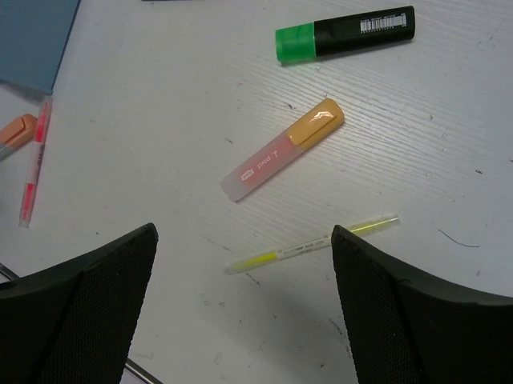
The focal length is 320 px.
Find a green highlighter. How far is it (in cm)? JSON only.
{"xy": [330, 36], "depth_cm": 24.2}
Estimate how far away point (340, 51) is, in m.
0.247
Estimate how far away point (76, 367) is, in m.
0.085
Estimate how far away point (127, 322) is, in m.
0.117
